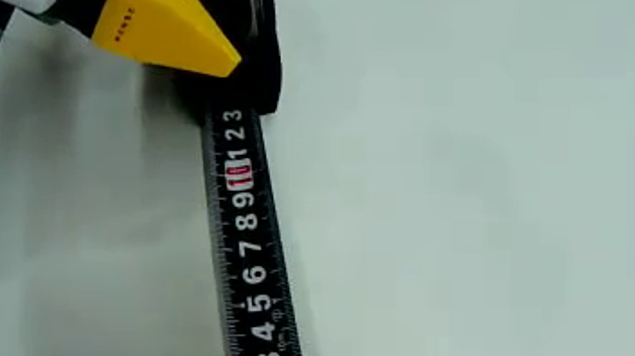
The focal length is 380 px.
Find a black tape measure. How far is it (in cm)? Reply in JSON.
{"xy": [263, 346], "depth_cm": 11.8}
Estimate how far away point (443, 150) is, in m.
0.157
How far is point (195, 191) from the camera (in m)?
0.155
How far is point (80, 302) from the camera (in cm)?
14.2
